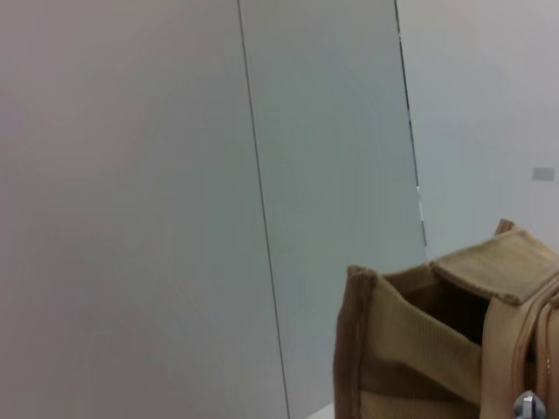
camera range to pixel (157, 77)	524 millimetres.
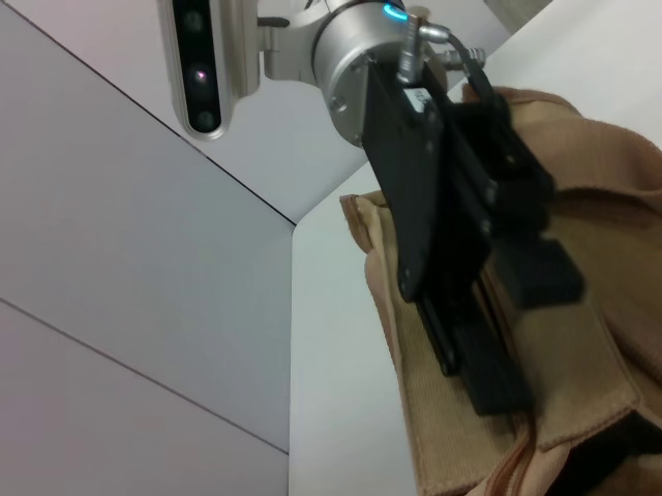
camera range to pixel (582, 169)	274 millimetres.
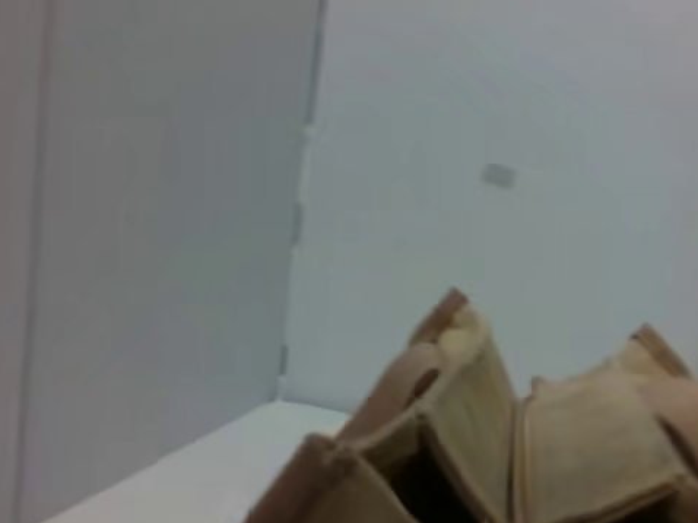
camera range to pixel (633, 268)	824 millimetres.
